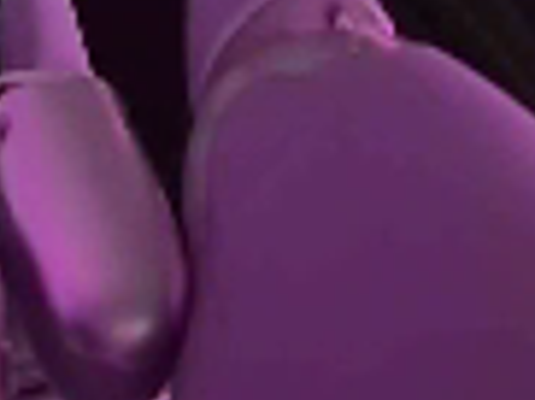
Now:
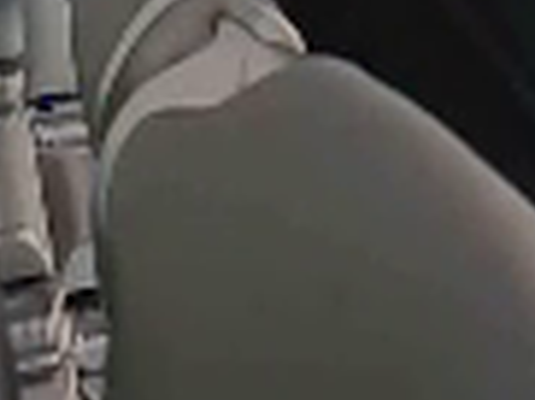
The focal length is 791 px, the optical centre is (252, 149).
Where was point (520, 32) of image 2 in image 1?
out of view
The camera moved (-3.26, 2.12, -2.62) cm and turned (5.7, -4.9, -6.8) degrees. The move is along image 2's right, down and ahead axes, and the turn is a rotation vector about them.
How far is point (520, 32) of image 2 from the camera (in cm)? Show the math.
Match in image 1: out of view, so can't triangulate
Estimated depth ~ 123.3 cm
